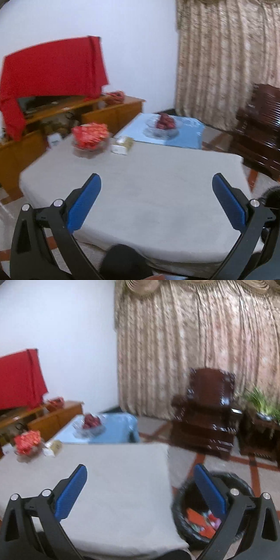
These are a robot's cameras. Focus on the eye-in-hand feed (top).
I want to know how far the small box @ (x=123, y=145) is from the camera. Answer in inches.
About 28.9 in.
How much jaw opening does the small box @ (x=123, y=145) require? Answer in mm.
About 111 mm.
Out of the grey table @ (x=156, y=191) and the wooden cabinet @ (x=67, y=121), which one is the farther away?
The wooden cabinet.
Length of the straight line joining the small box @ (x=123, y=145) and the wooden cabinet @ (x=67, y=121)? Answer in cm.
About 115.4 cm.
